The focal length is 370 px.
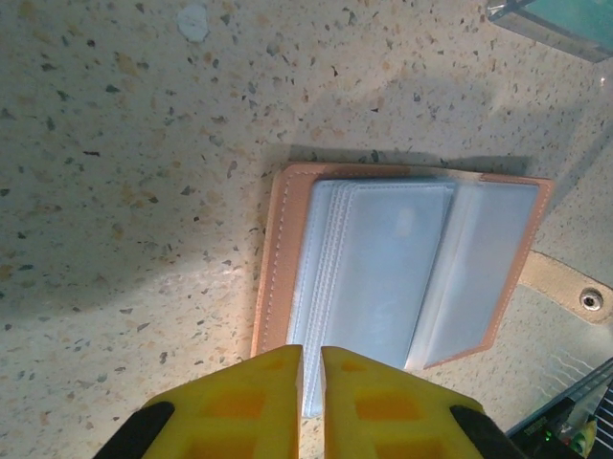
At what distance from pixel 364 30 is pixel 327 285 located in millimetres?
81

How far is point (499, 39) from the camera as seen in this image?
0.148 meters

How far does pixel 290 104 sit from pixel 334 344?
0.086 meters

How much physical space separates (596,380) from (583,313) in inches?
18.50

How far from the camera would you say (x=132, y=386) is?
0.113 meters

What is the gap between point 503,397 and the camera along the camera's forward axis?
32.2 centimetres

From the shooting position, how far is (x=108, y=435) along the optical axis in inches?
4.51

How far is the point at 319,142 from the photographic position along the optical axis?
118 millimetres

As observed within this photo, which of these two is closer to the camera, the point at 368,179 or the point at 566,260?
the point at 368,179

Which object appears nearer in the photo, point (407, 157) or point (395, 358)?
point (407, 157)

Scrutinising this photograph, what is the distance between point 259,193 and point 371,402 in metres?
0.067

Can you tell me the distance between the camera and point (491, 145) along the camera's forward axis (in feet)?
0.563

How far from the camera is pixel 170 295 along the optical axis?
0.357ft

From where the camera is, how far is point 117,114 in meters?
0.084

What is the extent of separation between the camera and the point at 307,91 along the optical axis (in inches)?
4.30

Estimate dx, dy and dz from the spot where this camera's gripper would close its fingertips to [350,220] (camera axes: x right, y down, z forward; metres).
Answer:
(0.013, -0.037, 0.026)

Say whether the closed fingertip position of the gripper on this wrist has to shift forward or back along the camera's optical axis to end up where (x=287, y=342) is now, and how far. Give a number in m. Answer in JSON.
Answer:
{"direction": "forward", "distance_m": 0.038}

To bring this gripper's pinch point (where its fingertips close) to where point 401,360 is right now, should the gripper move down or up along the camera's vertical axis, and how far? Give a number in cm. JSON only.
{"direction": "down", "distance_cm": 2.5}

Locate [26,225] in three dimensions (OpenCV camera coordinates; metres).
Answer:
(-0.063, -0.001, 0.082)

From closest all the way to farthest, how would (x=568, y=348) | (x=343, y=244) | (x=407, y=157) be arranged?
(x=343, y=244), (x=407, y=157), (x=568, y=348)

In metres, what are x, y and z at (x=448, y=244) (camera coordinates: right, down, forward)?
(0.061, 0.007, 0.160)

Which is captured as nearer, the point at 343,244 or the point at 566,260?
the point at 343,244

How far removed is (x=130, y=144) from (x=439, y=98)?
110 millimetres

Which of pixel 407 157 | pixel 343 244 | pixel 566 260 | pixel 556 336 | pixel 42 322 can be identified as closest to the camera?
pixel 42 322

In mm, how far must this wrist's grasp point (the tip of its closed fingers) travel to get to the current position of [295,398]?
27

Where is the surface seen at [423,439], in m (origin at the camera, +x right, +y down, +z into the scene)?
(0.018, 0.032, 0.057)

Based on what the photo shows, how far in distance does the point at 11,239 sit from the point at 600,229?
1.234 feet
